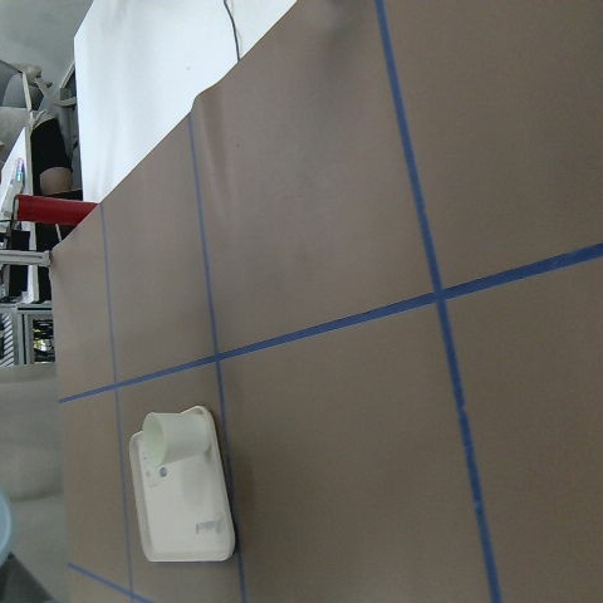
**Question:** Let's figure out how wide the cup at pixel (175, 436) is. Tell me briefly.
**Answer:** Looks like 6.6 cm.

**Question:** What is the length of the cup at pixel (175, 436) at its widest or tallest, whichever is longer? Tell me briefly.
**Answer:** Around 9.5 cm long.

